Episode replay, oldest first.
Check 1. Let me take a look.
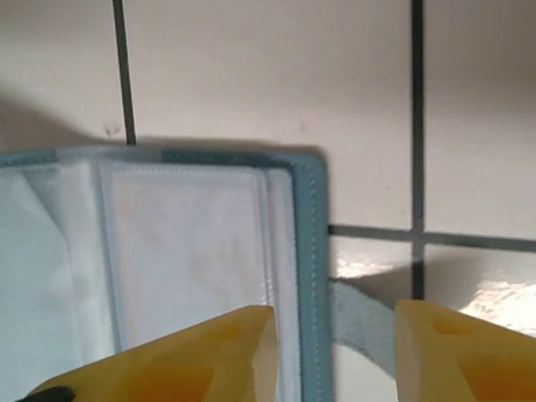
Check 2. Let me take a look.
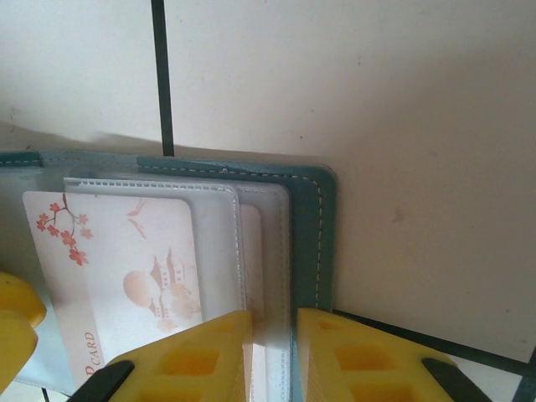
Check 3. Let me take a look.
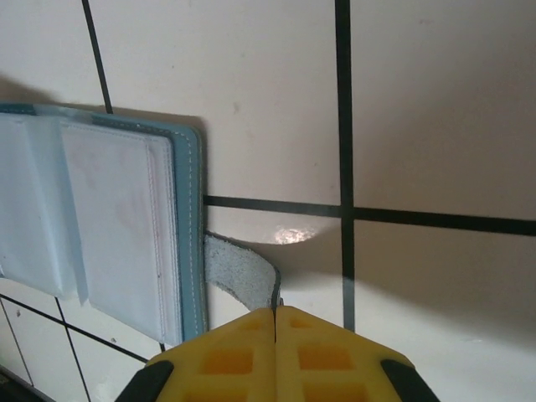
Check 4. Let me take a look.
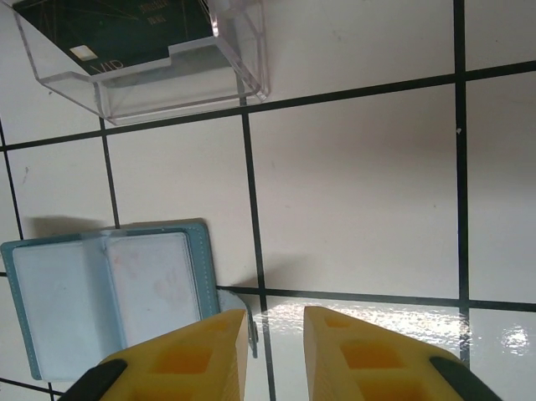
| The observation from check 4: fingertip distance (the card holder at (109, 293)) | 17 centimetres |
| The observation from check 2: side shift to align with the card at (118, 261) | 5 centimetres to the left |
